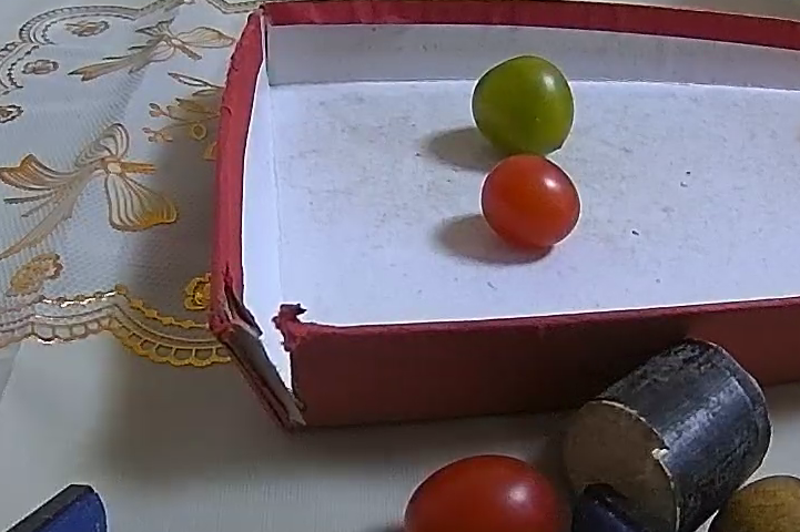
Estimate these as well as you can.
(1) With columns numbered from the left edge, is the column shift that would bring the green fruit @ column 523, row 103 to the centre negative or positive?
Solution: Negative
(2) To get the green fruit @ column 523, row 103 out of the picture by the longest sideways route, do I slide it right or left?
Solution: Left
